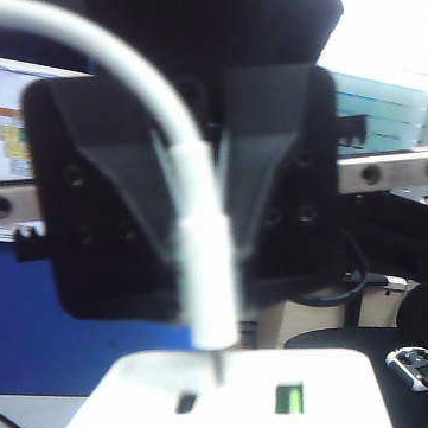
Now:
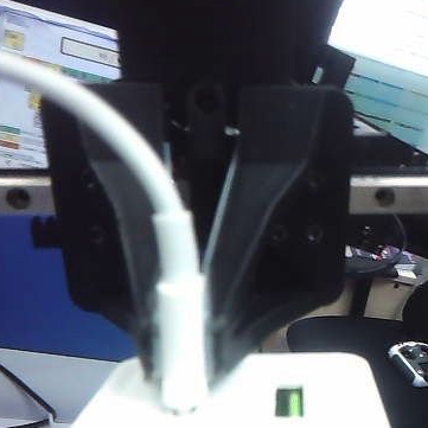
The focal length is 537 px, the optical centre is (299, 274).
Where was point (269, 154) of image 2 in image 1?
moved
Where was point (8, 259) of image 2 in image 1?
out of view
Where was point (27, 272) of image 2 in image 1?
[16, 316]
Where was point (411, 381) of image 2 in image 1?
[411, 386]
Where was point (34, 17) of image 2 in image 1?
[4, 68]
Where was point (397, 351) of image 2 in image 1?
[394, 358]
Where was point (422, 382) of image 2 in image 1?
[421, 386]
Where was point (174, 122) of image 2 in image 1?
moved
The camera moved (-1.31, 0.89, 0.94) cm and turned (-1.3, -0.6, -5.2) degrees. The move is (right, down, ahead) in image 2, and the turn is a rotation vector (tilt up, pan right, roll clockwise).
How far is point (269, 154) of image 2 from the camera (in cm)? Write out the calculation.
Same point in image 1: it moved, so can't triangulate
Depth by eye ~ 13.1 cm
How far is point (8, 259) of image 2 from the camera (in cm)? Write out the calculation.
Same point in image 1: out of view, so can't triangulate
Depth by eye ~ 69.7 cm
